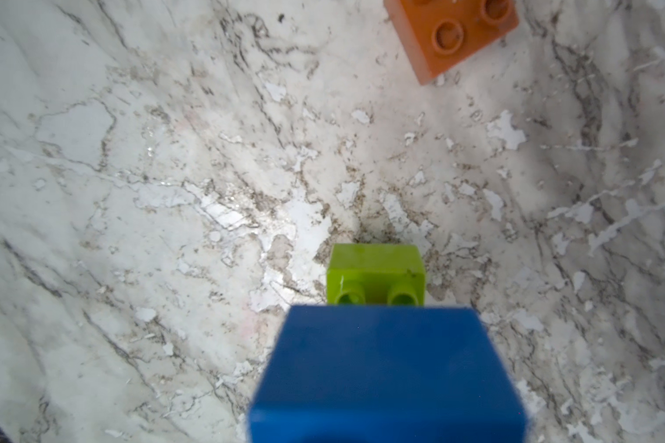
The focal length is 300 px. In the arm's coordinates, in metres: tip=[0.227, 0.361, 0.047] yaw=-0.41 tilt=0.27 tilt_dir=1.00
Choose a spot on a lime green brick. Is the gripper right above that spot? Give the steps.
Lime green brick: pixel (375, 274)
Spot straight below the gripper: (365, 306)
Offset right in the picture ≈ 0.002 m
Offset up in the picture ≈ 0.030 m
Picture right, in the arm's axes = (cos(yaw), sin(yaw)) = (cos(-0.41), sin(-0.41)) = (0.917, -0.399)
Picture up, in the arm's axes = (-sin(yaw), cos(yaw)) = (0.399, 0.917)
Move = offset right * picture right + offset up * picture up = 0.002 * (0.917, -0.399) + 0.030 * (0.399, 0.917) = (0.014, 0.027) m
New position = tip + move = (0.227, 0.361) + (0.014, 0.027) = (0.241, 0.388) m
Length of the move = sqrt(0.014^2 + 0.027^2) = 0.030 m
Lined up (within 0.02 m)? 0.030 >= 0.02, so no
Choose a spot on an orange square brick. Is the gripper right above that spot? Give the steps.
Orange square brick: pixel (448, 1)
Spot straight below the gripper: (365, 306)
Offset right in the picture ≈ 0.024 m
Offset up in the picture ≈ 0.108 m
Picture right, in the arm's axes = (cos(yaw), sin(yaw)) = (cos(-0.41), sin(-0.41)) = (0.917, -0.399)
Picture up, in the arm's axes = (-sin(yaw), cos(yaw)) = (0.399, 0.917)
Move = offset right * picture right + offset up * picture up = 0.024 * (0.917, -0.399) + 0.108 * (0.399, 0.917) = (0.065, 0.089) m
New position = tip + move = (0.227, 0.361) + (0.065, 0.089) = (0.292, 0.450) m
Length of the move = sqrt(0.065^2 + 0.089^2) = 0.110 m
Lined up (within 0.02 m)? 0.110 >= 0.02, so no
